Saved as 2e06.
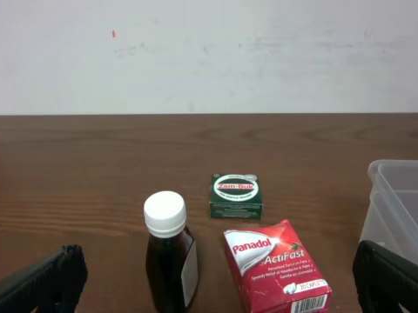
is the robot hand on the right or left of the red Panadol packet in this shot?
Left.
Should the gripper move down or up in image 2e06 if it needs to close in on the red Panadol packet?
Down.
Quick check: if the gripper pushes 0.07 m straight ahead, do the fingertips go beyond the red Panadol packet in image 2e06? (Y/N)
N.
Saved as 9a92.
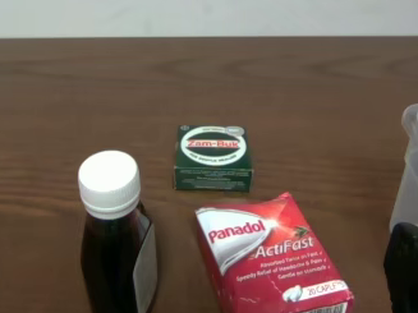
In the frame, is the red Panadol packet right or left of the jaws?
Right.
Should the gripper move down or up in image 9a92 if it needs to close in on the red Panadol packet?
Down.
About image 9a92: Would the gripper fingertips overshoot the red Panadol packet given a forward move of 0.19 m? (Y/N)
Y.
